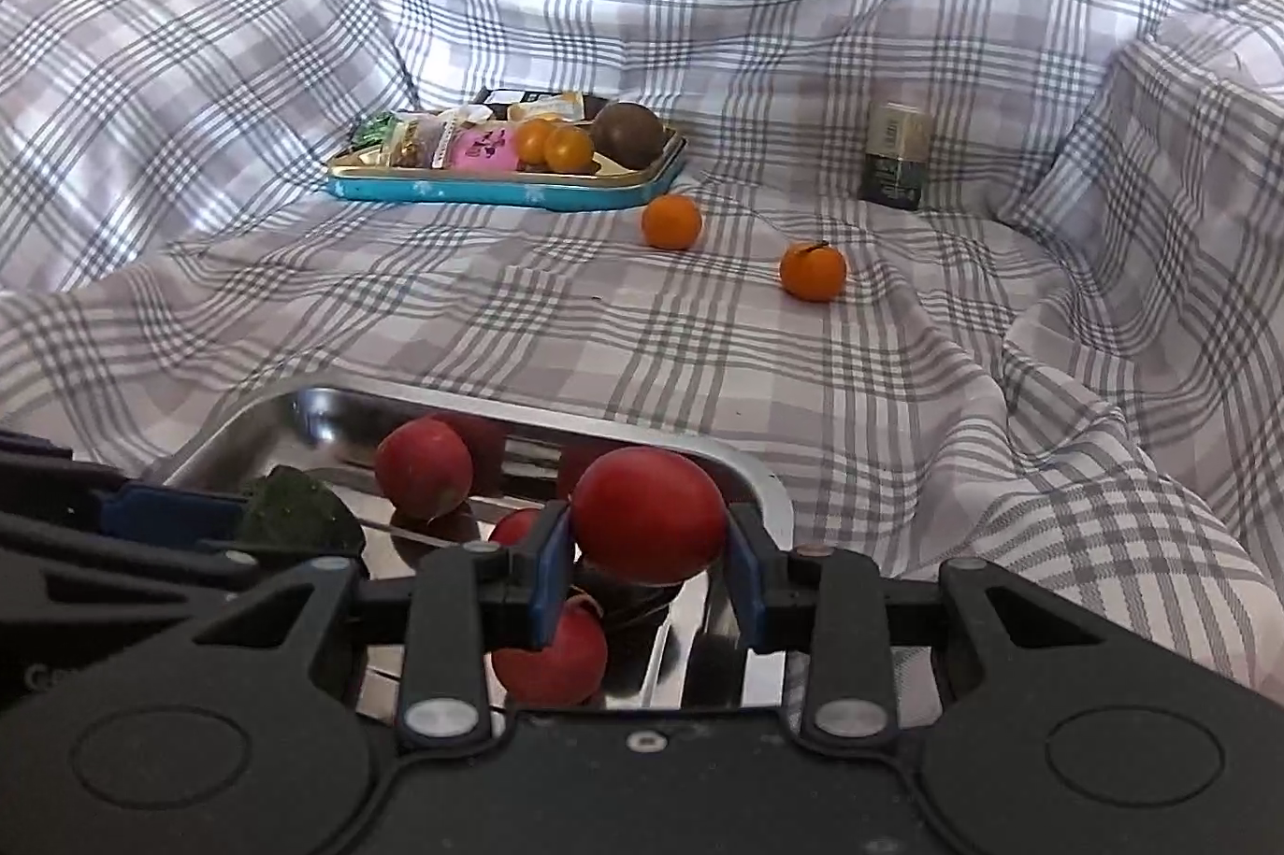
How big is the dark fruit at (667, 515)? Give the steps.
Actual span ~ 3.1 cm
Edges: (570, 515), (726, 515)
Apparent span = 726 - 570 = 156 px
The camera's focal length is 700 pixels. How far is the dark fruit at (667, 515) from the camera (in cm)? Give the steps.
Depth = focal length * actual span / apparent span = 700 * 3.1 / 156 = 13.9 cm
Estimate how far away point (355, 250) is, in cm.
45.8
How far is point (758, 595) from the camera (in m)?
0.100
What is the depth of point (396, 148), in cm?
55.2
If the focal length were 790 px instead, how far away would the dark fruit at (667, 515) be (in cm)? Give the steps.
Depth = focal length * actual span / apparent span = 790 * 3.1 / 156 = 15.7 cm
